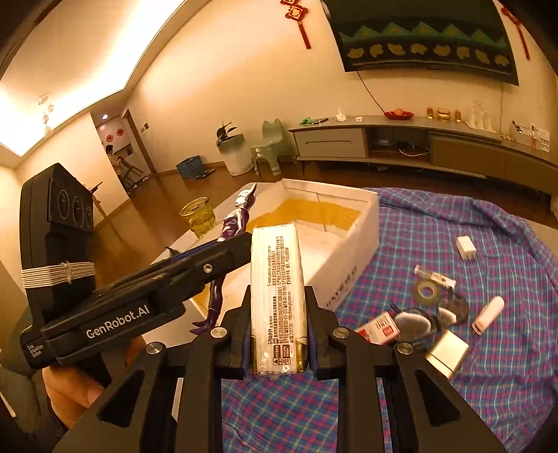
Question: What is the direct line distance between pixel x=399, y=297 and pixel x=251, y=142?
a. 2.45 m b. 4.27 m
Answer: a. 2.45 m

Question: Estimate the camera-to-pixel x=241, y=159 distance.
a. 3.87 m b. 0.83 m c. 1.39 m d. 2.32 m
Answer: d. 2.32 m

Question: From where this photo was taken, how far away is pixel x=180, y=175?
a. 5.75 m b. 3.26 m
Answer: b. 3.26 m

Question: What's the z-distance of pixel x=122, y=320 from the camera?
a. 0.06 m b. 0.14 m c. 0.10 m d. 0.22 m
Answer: a. 0.06 m

